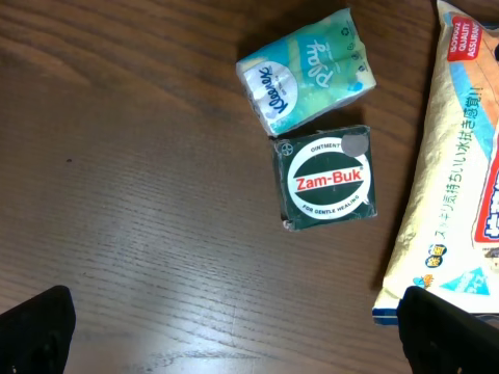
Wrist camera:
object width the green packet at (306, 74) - 5.0 centimeters
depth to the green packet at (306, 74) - 20.3 centimeters
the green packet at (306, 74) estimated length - 7.6 centimeters
